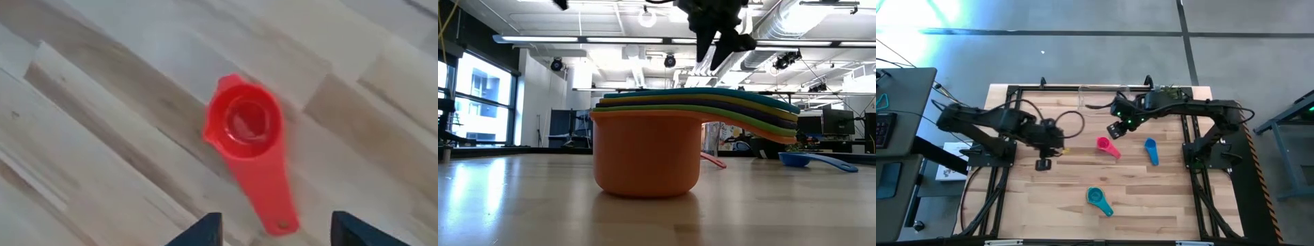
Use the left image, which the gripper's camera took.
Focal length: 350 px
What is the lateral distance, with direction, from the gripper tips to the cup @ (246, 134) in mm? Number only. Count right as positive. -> -13
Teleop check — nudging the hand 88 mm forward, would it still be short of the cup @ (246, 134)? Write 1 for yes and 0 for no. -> 1
